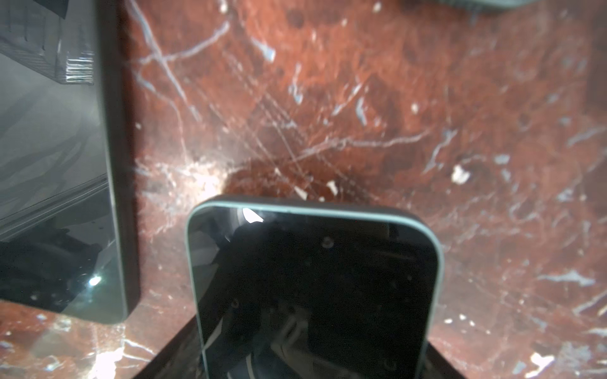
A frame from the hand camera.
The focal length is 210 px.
Point (432, 107) — depth? (Unit: centimeters)
6.4 cm

How much distance lies between point (517, 154) and point (467, 166), point to point? (Unit: centimeters)
1.5 cm

Checking: how far is point (517, 154) from my camera right now? (Unit: centimeters)
6.8 cm

Quick one: depth of point (487, 119)? (Unit: centimeters)
6.5 cm

Point (467, 166) or point (76, 331), which one's closer?
Point (467, 166)

